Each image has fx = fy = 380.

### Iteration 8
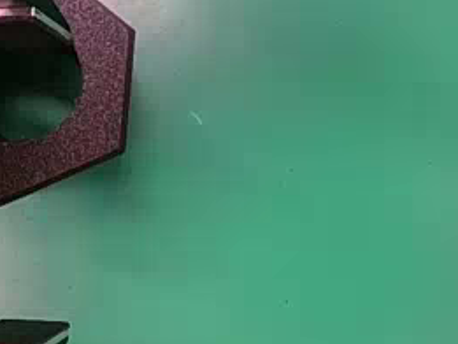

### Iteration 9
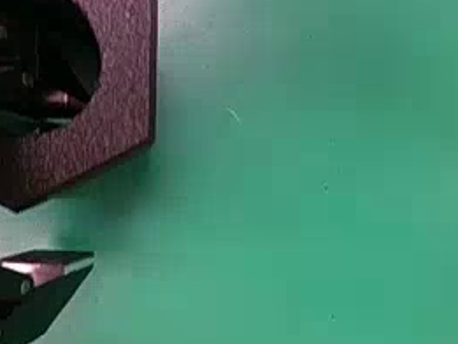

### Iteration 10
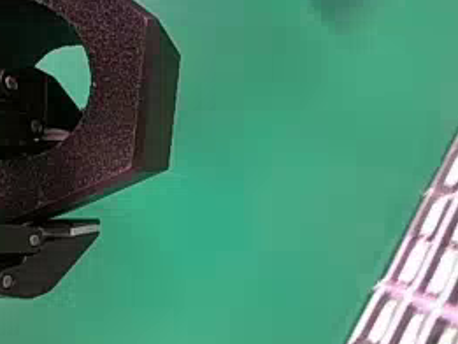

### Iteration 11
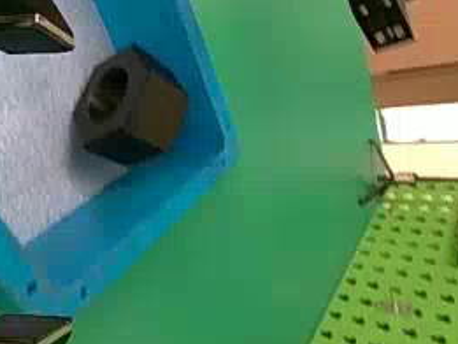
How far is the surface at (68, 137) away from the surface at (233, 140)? 0.149 meters
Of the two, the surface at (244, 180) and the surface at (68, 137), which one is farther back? The surface at (244, 180)
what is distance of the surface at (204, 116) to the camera 0.363 meters
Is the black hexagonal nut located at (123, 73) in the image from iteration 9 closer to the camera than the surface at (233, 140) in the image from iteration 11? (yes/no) Yes
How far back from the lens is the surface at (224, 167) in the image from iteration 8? 0.220 meters
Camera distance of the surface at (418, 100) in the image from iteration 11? 2.352 meters
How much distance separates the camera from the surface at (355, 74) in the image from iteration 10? 0.474 meters
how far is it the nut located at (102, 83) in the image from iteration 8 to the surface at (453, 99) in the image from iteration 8 0.241 meters
